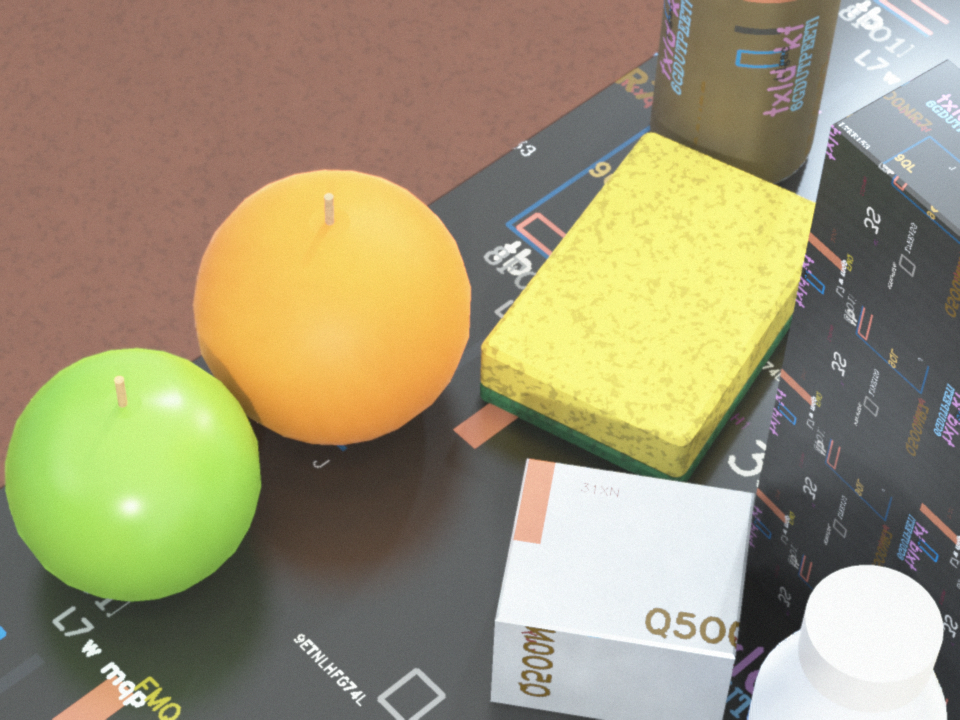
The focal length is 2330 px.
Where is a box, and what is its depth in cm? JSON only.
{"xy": [621, 595], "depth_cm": 59.9}
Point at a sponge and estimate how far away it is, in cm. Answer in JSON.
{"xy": [653, 311], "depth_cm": 68.1}
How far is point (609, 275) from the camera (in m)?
0.69
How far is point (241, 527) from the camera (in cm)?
62.3
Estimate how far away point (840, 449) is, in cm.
57.8
